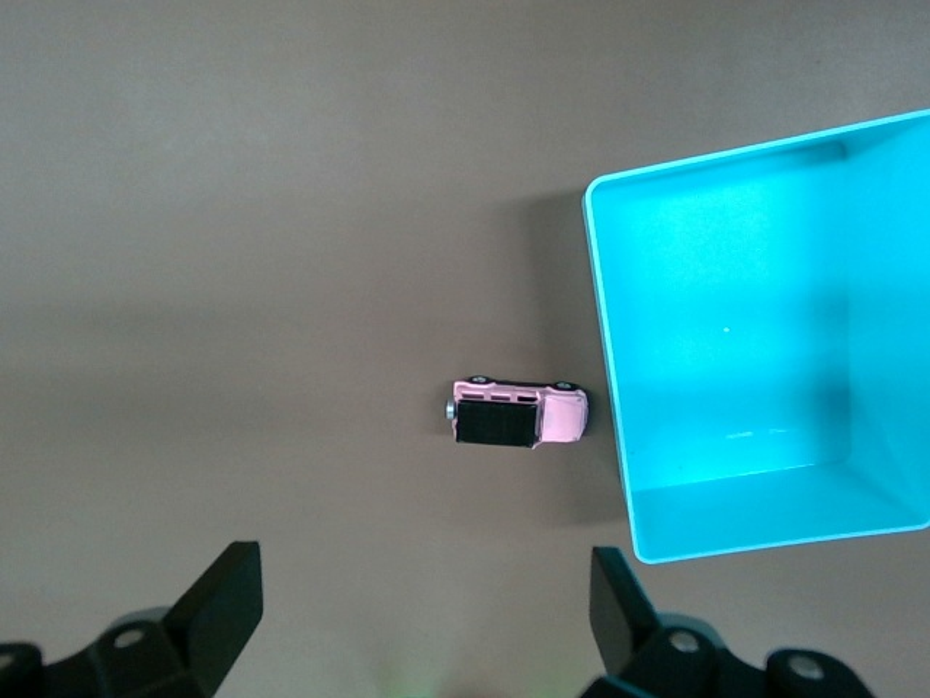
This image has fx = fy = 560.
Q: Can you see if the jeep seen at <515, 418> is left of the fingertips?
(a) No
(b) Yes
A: a
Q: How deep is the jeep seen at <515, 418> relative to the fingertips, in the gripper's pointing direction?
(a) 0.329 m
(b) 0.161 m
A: a
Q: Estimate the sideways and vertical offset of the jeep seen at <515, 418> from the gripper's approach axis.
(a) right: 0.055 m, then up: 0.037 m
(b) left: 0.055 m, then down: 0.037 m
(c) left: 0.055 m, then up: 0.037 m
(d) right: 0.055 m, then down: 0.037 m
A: d
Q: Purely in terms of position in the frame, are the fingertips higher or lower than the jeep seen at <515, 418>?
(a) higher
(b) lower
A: b
